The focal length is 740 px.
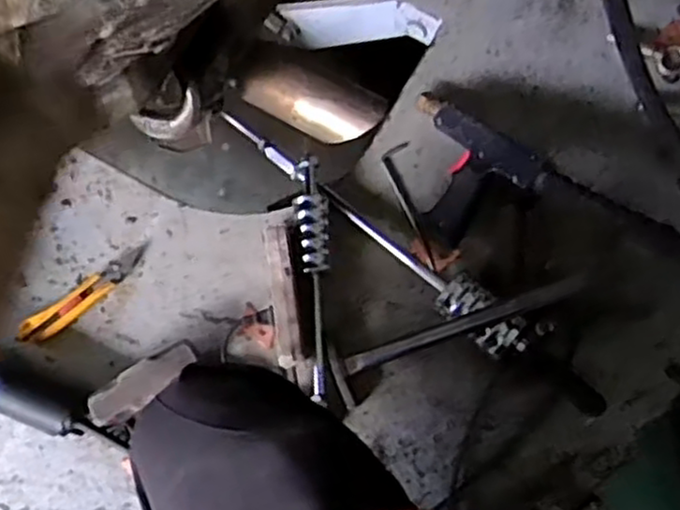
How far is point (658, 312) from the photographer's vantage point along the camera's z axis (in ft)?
2.924

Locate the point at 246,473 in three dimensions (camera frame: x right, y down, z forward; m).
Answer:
(-0.074, 0.174, 0.587)

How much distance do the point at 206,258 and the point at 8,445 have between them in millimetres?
329

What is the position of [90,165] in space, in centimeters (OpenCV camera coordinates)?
(-33.6, -12.1, 99.4)

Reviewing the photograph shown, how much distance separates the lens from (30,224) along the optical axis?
0.675 feet

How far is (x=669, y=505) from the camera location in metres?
1.330

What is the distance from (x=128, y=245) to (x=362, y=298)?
1.009ft

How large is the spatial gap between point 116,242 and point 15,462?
29.4 cm

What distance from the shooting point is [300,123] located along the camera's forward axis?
67.5 cm

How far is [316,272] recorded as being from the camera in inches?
36.01

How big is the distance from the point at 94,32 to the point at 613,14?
0.443 metres

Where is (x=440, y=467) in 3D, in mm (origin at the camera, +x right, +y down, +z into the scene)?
(120, 255, 889)

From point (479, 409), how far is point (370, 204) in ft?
0.948

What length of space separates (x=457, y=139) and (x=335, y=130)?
327mm

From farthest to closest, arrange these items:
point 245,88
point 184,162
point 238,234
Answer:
point 184,162 → point 238,234 → point 245,88

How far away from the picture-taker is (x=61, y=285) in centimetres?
94.5

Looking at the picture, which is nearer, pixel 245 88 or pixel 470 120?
pixel 245 88

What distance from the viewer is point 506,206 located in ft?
2.988

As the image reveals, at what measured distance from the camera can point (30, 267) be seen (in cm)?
94.7

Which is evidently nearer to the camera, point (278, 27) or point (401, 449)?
point (401, 449)

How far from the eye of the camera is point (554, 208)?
0.877m

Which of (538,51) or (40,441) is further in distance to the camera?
(538,51)

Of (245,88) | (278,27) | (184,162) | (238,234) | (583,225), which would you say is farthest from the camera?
(184,162)
